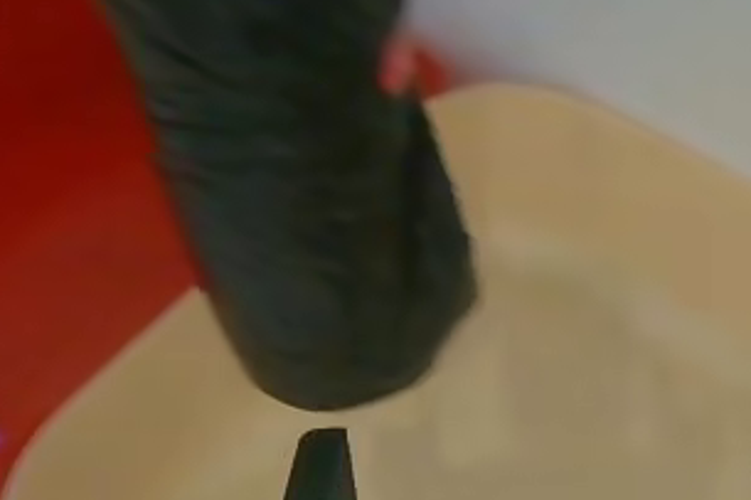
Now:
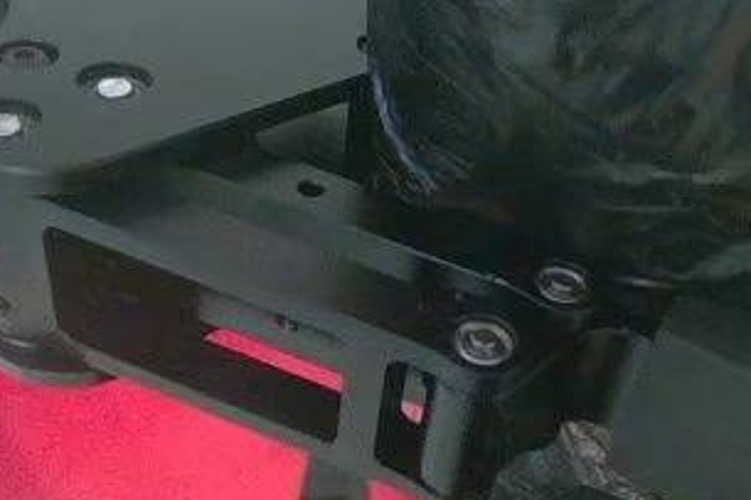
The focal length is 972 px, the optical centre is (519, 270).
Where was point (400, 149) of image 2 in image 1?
out of view
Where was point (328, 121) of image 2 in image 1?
out of view
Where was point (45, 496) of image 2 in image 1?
out of view
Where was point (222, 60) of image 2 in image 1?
out of view
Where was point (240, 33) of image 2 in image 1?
out of view
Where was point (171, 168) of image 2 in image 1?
out of view
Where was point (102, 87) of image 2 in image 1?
out of view
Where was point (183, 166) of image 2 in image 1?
out of view
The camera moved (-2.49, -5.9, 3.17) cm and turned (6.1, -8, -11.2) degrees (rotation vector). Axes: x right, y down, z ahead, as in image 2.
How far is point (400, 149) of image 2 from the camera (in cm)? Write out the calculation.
In image 1: out of view, so can't triangulate
Depth ≈ 9.4 cm
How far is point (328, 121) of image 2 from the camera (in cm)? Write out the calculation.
In image 1: out of view, so can't triangulate
Depth ≈ 10.8 cm
